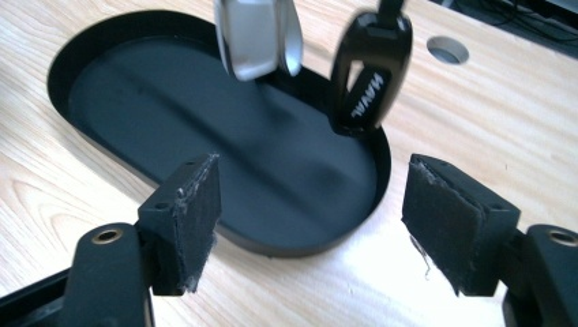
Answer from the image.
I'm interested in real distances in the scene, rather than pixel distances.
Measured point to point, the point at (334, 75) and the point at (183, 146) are 135 mm apart.
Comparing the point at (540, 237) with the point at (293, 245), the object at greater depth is the point at (293, 245).
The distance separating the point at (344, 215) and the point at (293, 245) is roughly 45 mm.
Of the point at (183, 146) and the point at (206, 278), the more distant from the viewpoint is the point at (183, 146).
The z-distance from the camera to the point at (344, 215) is 224 mm.
